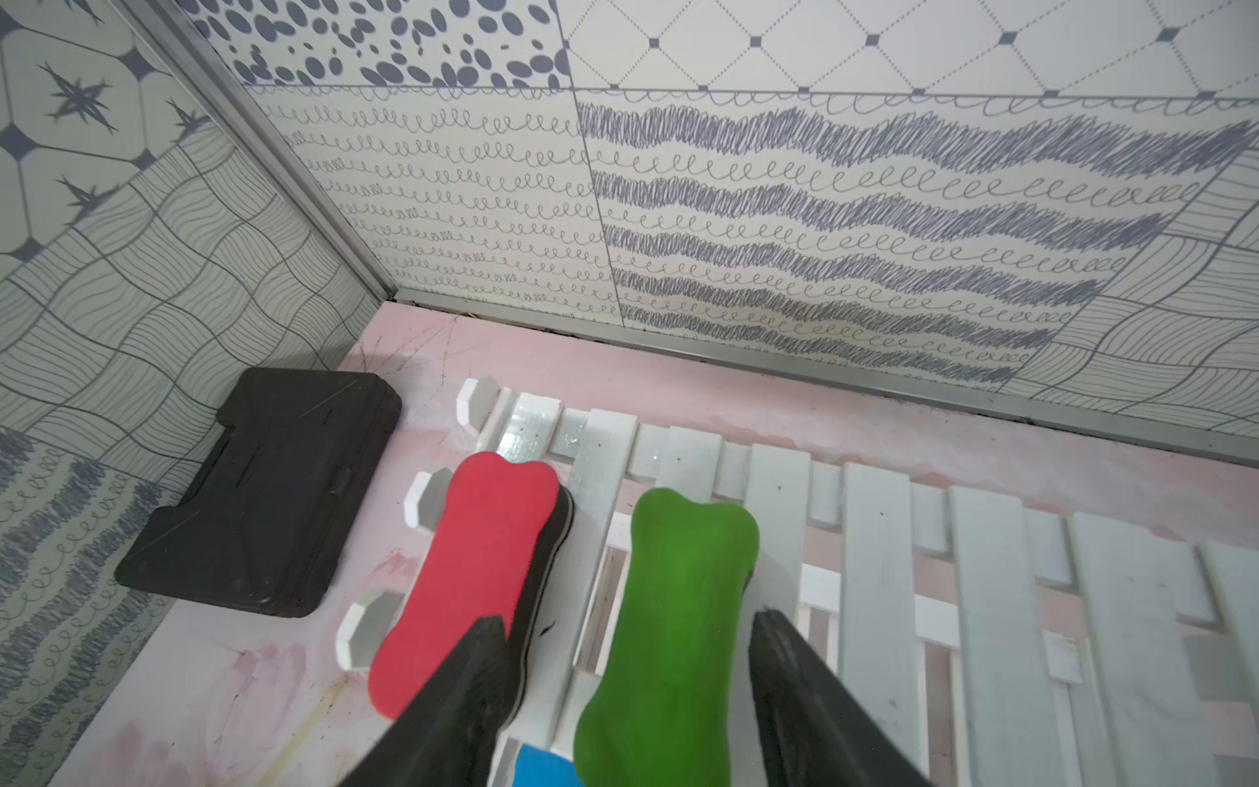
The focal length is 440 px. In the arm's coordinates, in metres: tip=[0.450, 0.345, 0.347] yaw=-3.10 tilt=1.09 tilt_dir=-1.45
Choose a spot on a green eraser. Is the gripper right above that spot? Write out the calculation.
Green eraser: pixel (675, 614)
Where the gripper would land: (629, 641)
Error right in the picture ≈ 0.011 m
Error up in the picture ≈ 0.006 m
Picture right, in the arm's axes = (cos(yaw), sin(yaw)) = (cos(-3.10), sin(-3.10)) = (-0.999, -0.042)
Picture up, in the arm's axes = (-sin(yaw), cos(yaw)) = (0.042, -0.999)
Move = error right × picture right + error up × picture up = 0.011 × (-0.999, -0.042) + 0.006 × (0.042, -0.999) = (-0.011, -0.006) m
Goal = tip + move = (0.450, 0.345) + (-0.011, -0.006) = (0.439, 0.339) m
Length of the move = √((-0.011)² + (-0.006)²) = 0.013 m
Lined up (within 0.02 m)? 0.013 < 0.02, so yes
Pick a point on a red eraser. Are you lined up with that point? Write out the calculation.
Red eraser: pixel (476, 572)
Where the gripper would land: (629, 641)
Error right in the picture ≈ -0.046 m
Error up in the picture ≈ 0.019 m
Picture right, in the arm's axes = (cos(yaw), sin(yaw)) = (cos(-3.10), sin(-3.10)) = (-0.999, -0.042)
Picture up, in the arm's axes = (-sin(yaw), cos(yaw)) = (0.042, -0.999)
Move = error right × picture right + error up × picture up = -0.046 × (-0.999, -0.042) + 0.019 × (0.042, -0.999) = (0.047, -0.017) m
Goal = tip + move = (0.450, 0.345) + (0.047, -0.017) = (0.497, 0.328) m
Length of the move = √(0.047² + (-0.017)²) = 0.050 m
Lined up (within 0.02 m)? 0.050 ≥ 0.02, so no
